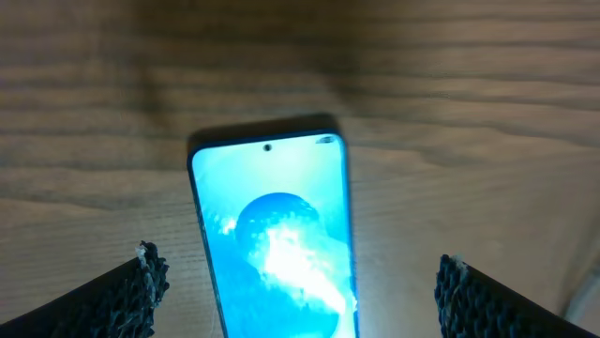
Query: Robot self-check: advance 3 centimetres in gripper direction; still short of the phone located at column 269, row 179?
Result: yep
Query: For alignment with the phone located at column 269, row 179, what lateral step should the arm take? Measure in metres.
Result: Just about 0.015 metres to the left.
